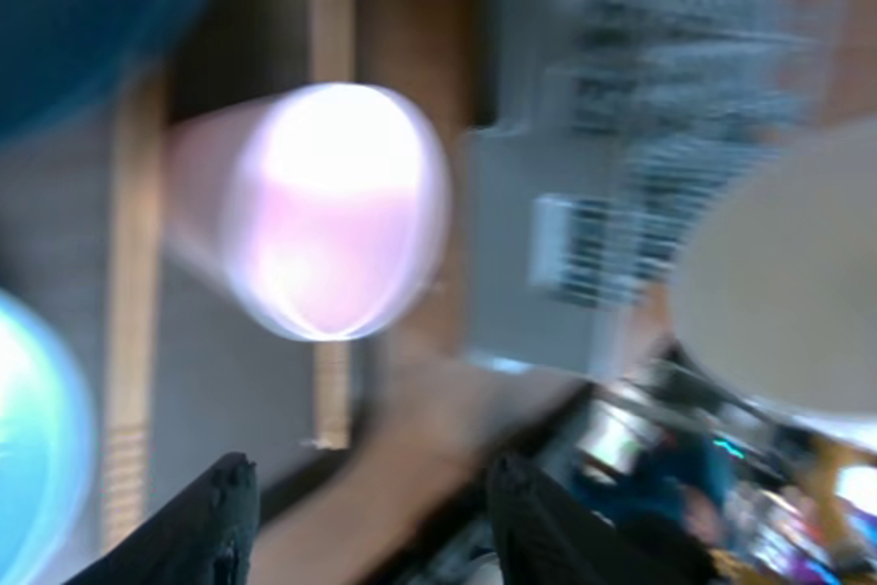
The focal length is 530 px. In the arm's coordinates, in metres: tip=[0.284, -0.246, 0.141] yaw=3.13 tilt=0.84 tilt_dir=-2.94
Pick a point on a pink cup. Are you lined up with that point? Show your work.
Pink cup: at (348, 171)
Going straight down, the gripper lands at: (72, 305)
Gap right in the picture ≈ 0.060 m
Gap up in the picture ≈ 0.048 m
Picture right, in the arm's axes = (cos(yaw), sin(yaw)) = (cos(3.13), sin(3.13)) = (-1.000, 0.012)
Picture up, in the arm's axes = (-sin(yaw), cos(yaw)) = (-0.012, -1.000)
Move = gap right · picture right + gap up · picture up = 0.060 · (-1.000, 0.012) + 0.048 · (-0.012, -1.000) = (-0.061, -0.047) m
Target = tip + move = (0.284, -0.246) + (-0.061, -0.047) = (0.223, -0.293) m
Length of the move = √((-0.061)² + (-0.047)²) = 0.077 m
Lined up (within 0.02 m)? 0.077 ≥ 0.02, so no
